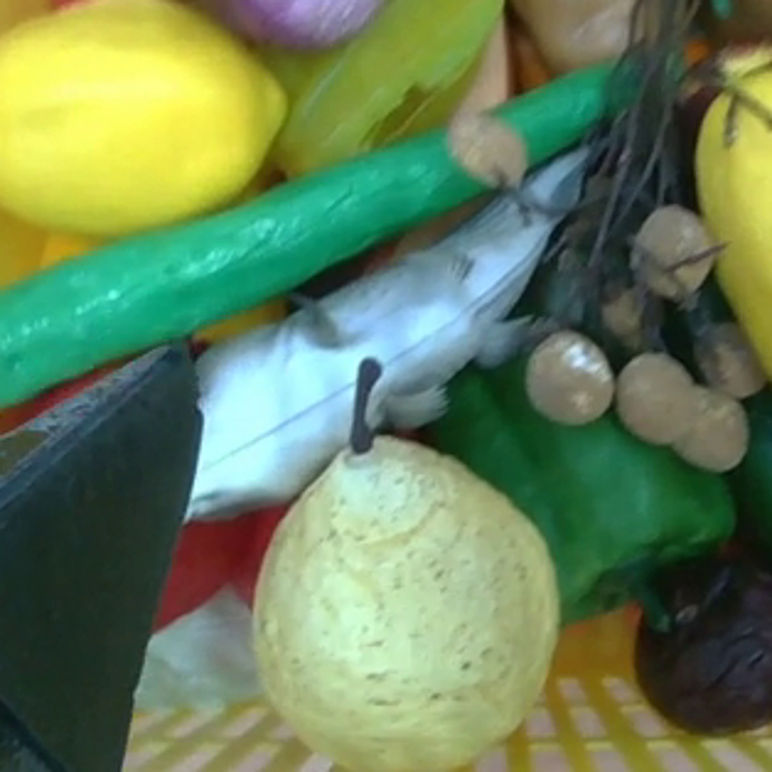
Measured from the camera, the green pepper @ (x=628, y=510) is 28 centimetres away.
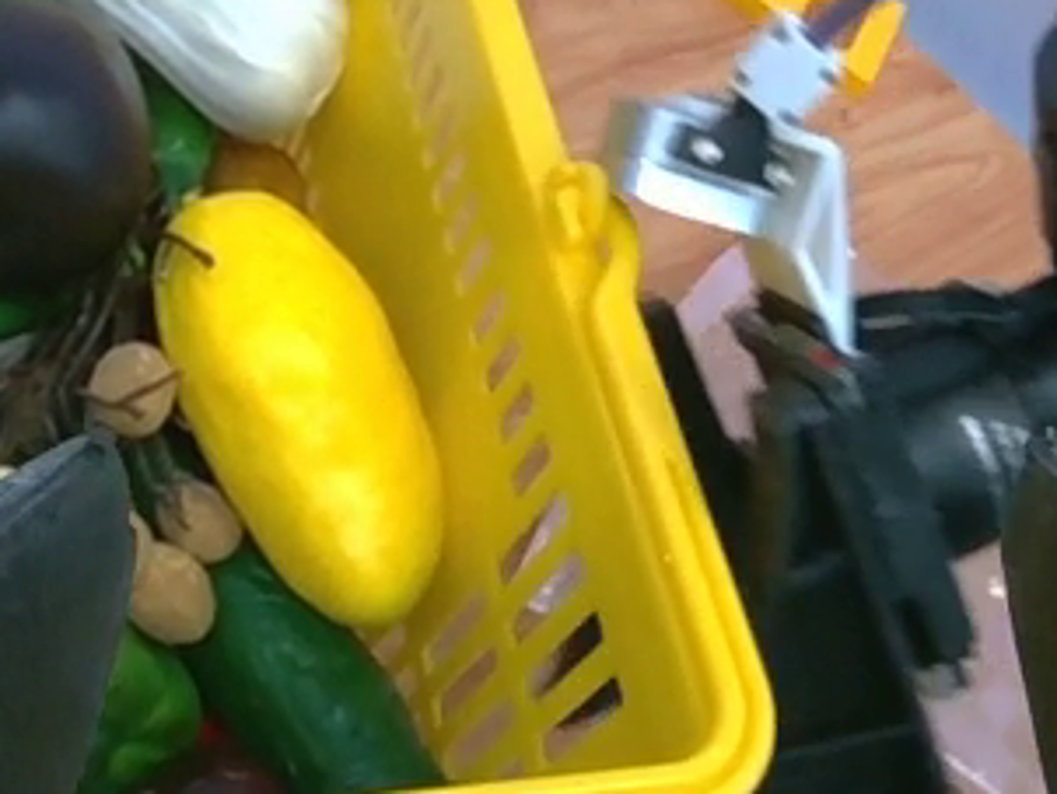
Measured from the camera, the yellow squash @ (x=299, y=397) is 37 centimetres away.
